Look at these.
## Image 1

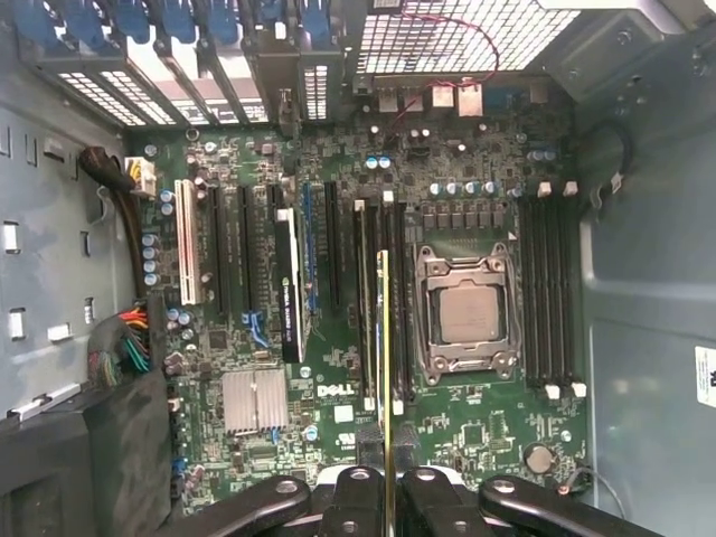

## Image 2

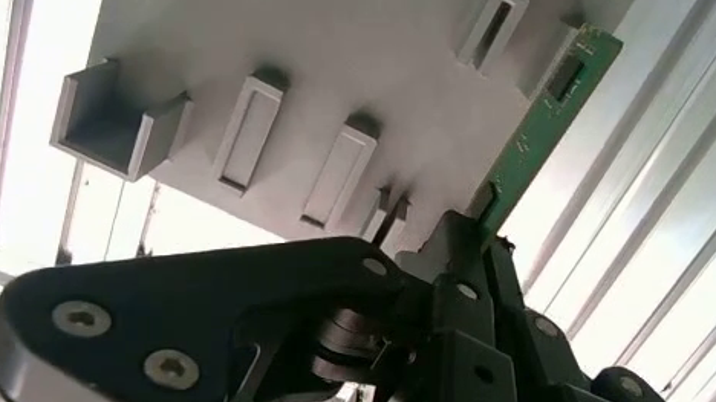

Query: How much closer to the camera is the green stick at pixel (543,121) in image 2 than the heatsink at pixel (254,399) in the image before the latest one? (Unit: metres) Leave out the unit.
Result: 0.152
